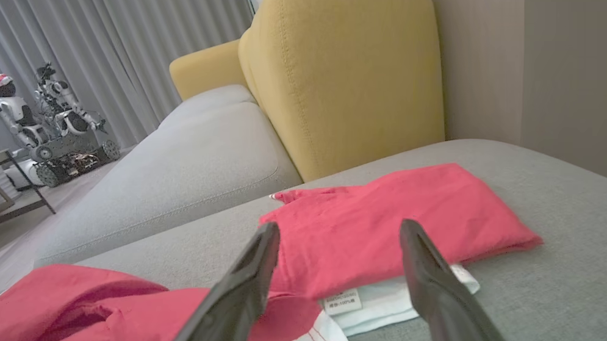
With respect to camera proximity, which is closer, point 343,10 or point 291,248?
point 291,248

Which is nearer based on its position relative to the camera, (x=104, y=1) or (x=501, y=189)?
(x=501, y=189)

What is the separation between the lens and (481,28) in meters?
0.473

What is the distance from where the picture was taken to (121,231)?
602 millimetres

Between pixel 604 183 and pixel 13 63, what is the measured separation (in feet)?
14.103

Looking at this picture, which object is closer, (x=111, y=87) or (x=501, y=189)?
(x=501, y=189)

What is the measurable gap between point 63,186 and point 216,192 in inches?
112.69

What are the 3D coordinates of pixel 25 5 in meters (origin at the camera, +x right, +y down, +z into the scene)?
(-2.562, -1.525, 3.088)

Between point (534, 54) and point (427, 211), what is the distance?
13.92 inches

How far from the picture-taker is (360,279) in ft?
0.663

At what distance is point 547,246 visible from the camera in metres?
0.207

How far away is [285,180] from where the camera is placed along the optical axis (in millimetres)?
658

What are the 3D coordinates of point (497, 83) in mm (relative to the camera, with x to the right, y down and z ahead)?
(313, -142, 472)

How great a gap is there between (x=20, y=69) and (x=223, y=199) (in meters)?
3.731

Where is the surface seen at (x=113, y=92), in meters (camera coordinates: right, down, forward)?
(-1.974, -0.804, 3.445)

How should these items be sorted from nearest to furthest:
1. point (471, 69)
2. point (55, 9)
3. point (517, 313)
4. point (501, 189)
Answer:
point (517, 313)
point (501, 189)
point (471, 69)
point (55, 9)

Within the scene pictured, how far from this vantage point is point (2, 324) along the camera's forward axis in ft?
0.682

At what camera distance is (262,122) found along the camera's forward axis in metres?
1.120

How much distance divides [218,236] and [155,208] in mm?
327

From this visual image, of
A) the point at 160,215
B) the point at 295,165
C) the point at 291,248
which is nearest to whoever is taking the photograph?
the point at 291,248

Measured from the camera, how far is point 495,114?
1.619 ft

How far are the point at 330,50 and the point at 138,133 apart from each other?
3.625 m

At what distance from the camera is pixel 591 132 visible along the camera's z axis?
1.603 ft
